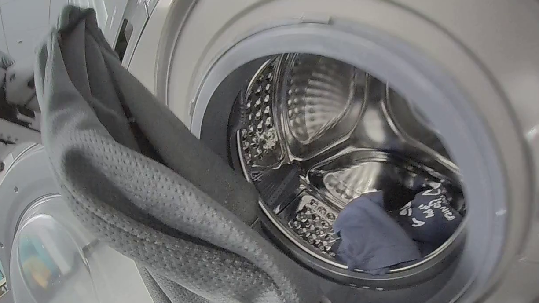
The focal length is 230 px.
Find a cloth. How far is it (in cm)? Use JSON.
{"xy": [372, 246], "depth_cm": 29.3}
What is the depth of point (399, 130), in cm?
40.4
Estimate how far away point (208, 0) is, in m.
0.159
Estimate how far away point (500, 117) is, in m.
0.095
